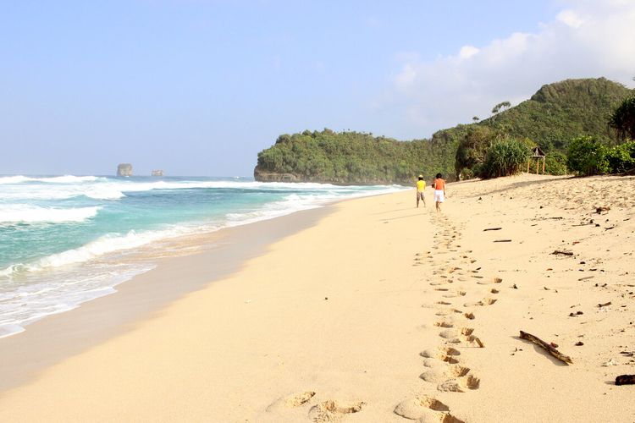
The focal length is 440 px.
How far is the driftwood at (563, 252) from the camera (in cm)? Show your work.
Endpoints: (552, 252), (573, 253)
Physical size ≈ 27.7 cm
Size in pixels = √((573 − 552)² + (253 − 252)²) = 21 px
Depth = focal length × physical size ÷ size in pixels = 440 × 27.7 ÷ 21 = 580.4 cm
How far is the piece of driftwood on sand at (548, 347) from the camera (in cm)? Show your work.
Endpoints: (519, 331), (572, 362)
Physical size ≈ 40.5 cm
Size in pixels = √((572 − 519)² + (362 − 331)²) = 61 px
Depth = focal length × physical size ÷ size in pixels = 440 × 40.5 ÷ 61 = 292.1 cm
